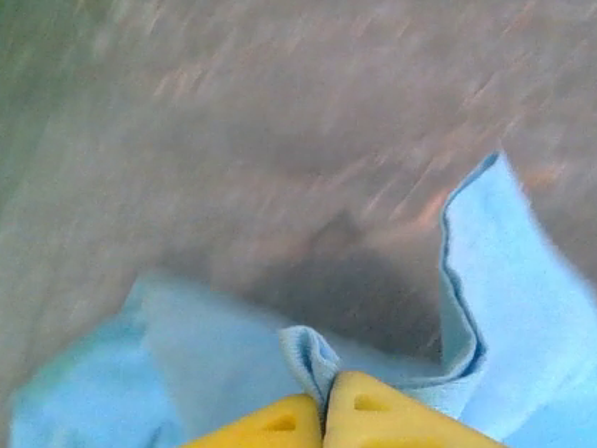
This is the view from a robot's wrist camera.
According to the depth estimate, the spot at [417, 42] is 29 cm from the camera.
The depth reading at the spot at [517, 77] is 30 cm.
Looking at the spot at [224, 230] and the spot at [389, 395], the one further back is the spot at [224, 230].
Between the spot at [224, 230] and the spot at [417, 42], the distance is 14 cm.
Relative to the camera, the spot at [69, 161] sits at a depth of 25 cm.
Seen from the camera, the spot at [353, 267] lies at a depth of 27 cm.
